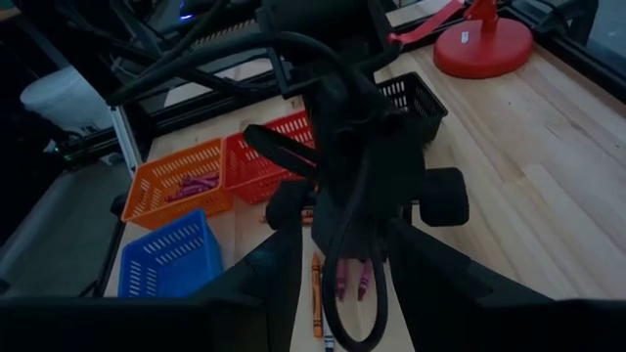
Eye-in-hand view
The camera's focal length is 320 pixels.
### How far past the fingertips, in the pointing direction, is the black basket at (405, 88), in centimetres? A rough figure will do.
Looks like 40 cm.

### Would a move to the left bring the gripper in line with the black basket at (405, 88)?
No.

